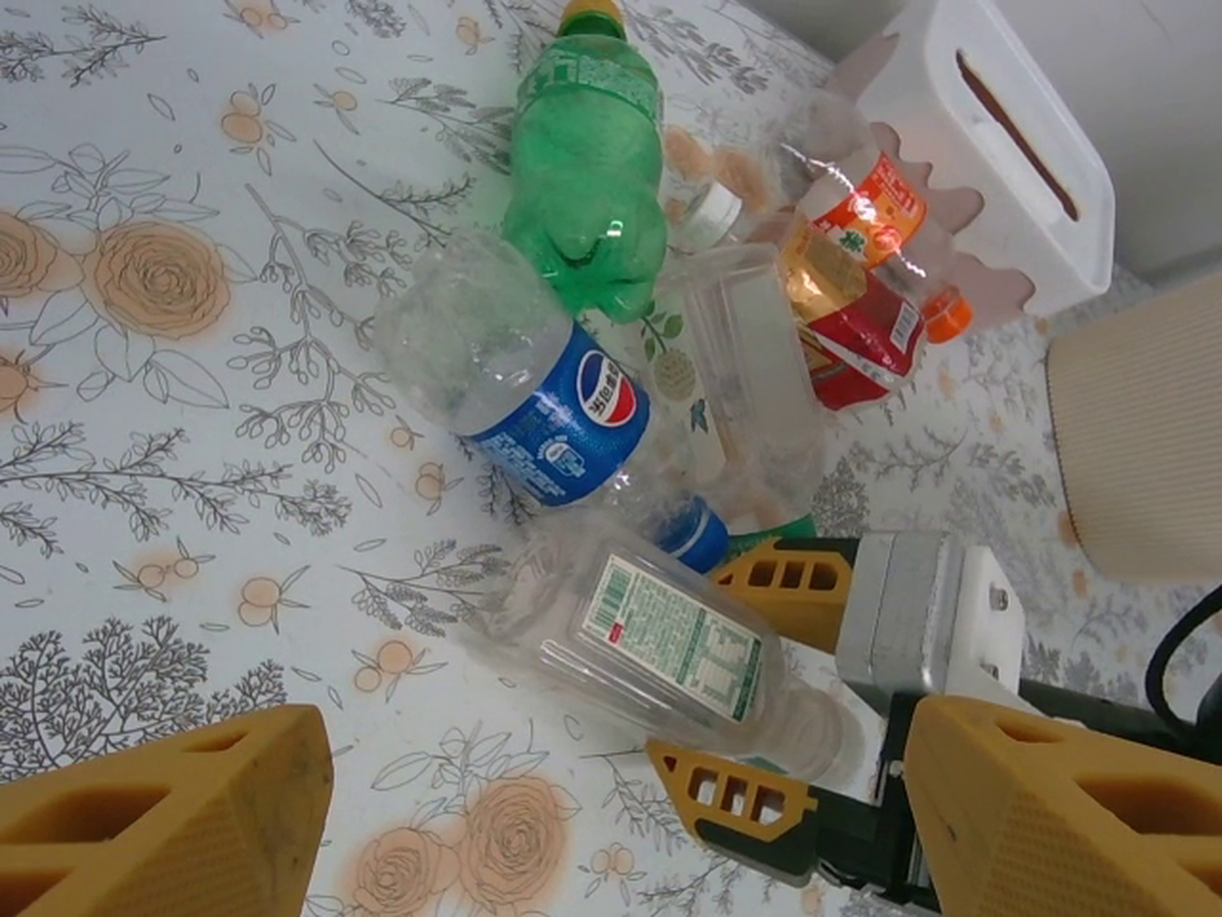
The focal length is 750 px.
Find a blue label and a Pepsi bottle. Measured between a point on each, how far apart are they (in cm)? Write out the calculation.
Blue label: at (579, 428), depth ≈ 24.5 cm
Pepsi bottle: at (482, 344), depth ≈ 22.8 cm
Offset across the image ≈ 3.8 cm
Depth offset = 24.5 − 22.8 = 1.7 cm
Total distance = √(offset across the image² + depth offset²) = √(3.8² + 1.7²) = 4.2 cm
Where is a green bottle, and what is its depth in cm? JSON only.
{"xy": [583, 214], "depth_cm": 25.7}
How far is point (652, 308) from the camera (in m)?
0.291
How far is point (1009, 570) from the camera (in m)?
0.481
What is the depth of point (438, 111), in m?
0.309
